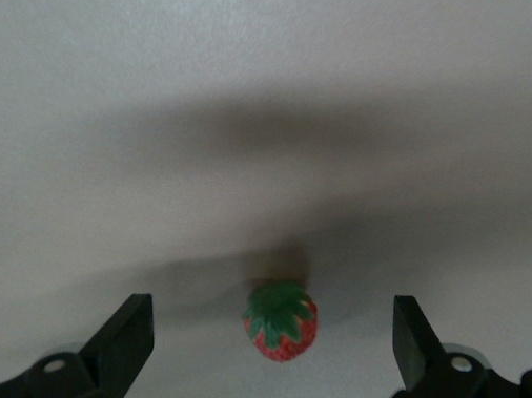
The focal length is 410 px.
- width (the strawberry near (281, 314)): 2.9 cm
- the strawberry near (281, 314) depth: 16.2 cm
